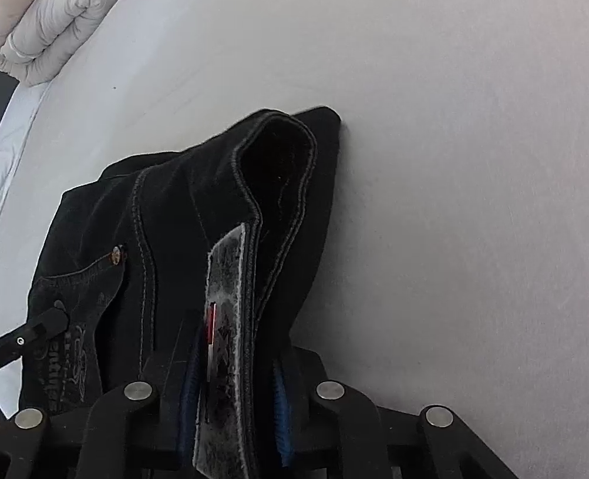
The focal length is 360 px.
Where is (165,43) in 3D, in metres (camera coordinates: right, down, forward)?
(-0.141, -0.227, 0.364)

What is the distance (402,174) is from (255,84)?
0.409 ft

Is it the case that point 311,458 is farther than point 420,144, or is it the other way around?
point 420,144

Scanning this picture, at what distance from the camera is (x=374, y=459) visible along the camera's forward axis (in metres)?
0.06

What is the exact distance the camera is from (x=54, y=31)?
2.635 ft

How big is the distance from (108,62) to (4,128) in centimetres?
99.3

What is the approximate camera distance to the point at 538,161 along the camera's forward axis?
0.386ft

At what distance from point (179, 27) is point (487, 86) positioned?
0.35 m

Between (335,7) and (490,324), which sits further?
(335,7)

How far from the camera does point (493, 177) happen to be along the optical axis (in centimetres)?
12.7

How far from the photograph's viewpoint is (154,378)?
0.282 ft

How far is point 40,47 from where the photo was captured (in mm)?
867

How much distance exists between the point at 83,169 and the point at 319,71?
13.79 inches

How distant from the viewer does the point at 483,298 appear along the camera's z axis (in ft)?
0.39

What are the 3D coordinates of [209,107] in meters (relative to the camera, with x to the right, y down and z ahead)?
(-0.058, -0.094, 0.246)

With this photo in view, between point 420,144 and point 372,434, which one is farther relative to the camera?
point 420,144

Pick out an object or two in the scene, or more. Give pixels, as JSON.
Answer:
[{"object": "jeans", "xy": [182, 213]}]

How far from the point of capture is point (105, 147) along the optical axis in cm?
37.0
